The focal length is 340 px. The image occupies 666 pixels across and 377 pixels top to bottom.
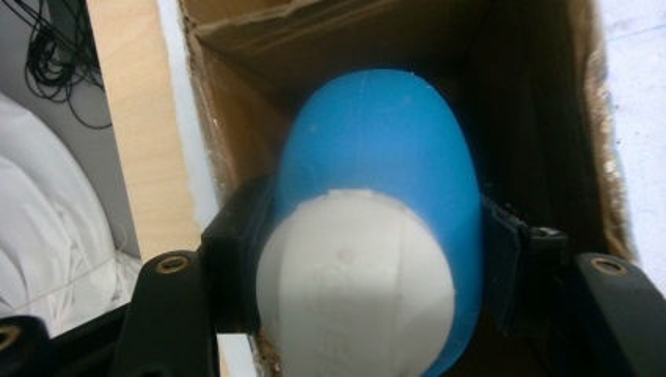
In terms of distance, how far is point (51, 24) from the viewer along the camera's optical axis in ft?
3.596

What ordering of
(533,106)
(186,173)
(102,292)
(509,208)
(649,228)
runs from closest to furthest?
(509,208), (533,106), (649,228), (186,173), (102,292)

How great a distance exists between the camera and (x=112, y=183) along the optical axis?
1.136m

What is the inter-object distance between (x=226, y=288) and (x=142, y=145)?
29.5 centimetres

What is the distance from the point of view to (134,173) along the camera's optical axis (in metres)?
0.323

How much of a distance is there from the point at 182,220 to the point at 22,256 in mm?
1235

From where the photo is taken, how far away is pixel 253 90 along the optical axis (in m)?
0.145

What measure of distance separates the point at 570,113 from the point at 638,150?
0.173m

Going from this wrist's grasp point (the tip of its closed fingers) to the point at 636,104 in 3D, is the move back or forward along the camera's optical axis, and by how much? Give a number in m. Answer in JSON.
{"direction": "forward", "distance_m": 0.096}

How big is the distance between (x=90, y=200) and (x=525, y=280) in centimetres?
136.8

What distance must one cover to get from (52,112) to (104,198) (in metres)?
0.362

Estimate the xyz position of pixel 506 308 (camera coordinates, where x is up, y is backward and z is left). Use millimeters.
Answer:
(-27, -77, -40)

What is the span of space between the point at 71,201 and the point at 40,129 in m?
0.266

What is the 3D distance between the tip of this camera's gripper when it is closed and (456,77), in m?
0.146

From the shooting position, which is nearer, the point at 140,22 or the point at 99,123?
the point at 140,22

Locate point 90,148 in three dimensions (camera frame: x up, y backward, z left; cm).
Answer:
(13.7, -114.8, 82.5)

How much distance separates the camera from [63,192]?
3.662 ft

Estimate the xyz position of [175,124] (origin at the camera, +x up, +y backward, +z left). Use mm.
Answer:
(57, -305, 142)

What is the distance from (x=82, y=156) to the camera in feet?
3.800

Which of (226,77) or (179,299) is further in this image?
(226,77)

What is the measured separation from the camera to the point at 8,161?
107.8cm

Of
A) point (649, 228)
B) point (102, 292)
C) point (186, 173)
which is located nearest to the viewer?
point (649, 228)

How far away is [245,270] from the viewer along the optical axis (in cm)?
7.5

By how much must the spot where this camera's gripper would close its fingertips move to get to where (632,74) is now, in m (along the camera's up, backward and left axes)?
(0.078, -0.095, -0.175)

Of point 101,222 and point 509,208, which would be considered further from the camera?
point 101,222

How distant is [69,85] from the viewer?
114.9 centimetres

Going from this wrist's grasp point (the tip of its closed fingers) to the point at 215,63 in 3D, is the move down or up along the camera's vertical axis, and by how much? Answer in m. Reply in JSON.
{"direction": "up", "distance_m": 0.051}
